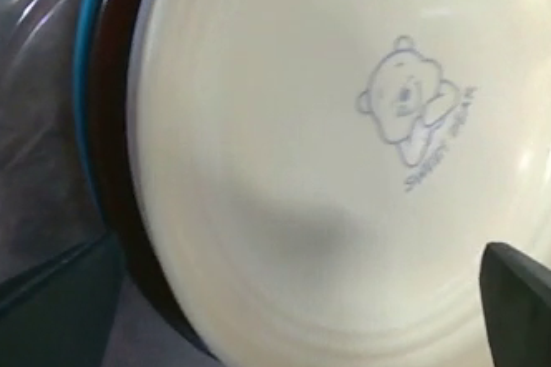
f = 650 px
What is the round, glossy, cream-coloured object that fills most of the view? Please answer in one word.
Plate
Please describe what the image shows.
The image shows a close-up view of a cream-coloured plate printed with a cartoon bear, with brown and blue edges visible beneath it and dark gripper fingers at the sides.
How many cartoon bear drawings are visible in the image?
There is one cartoon bear drawing visible.
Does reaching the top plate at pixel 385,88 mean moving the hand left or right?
right
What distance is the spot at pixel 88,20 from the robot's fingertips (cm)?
8.3
